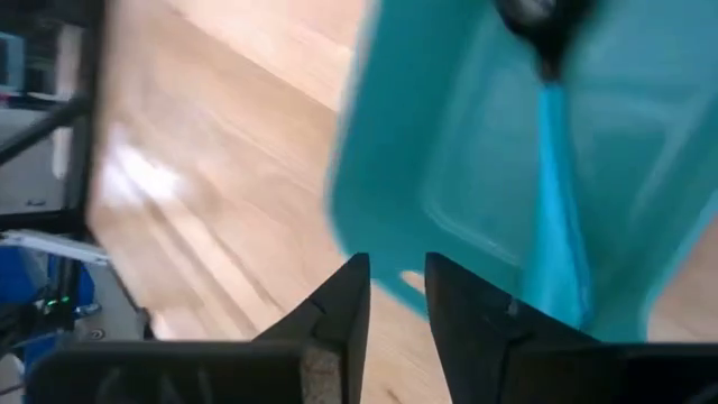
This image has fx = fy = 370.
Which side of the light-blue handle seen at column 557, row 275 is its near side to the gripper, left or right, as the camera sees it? left
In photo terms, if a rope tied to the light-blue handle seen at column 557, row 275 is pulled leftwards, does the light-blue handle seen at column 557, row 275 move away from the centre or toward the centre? toward the centre
